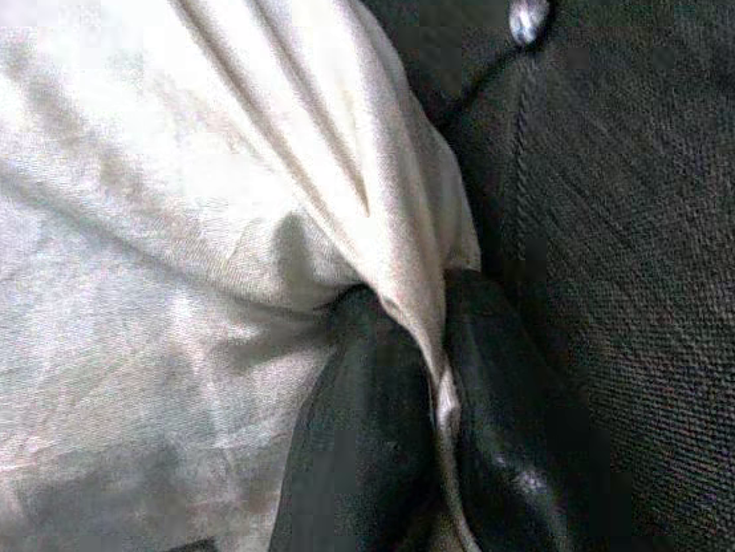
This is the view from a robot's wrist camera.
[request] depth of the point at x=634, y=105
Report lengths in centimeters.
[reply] About 8.7 cm.
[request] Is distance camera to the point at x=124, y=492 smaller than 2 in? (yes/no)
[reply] No.
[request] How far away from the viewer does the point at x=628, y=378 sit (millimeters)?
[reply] About 93 mm.
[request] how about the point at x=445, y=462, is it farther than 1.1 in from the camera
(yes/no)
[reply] Yes.
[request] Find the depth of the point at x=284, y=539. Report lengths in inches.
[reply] About 2.4 in.
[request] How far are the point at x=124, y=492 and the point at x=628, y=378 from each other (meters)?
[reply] About 0.086 m.
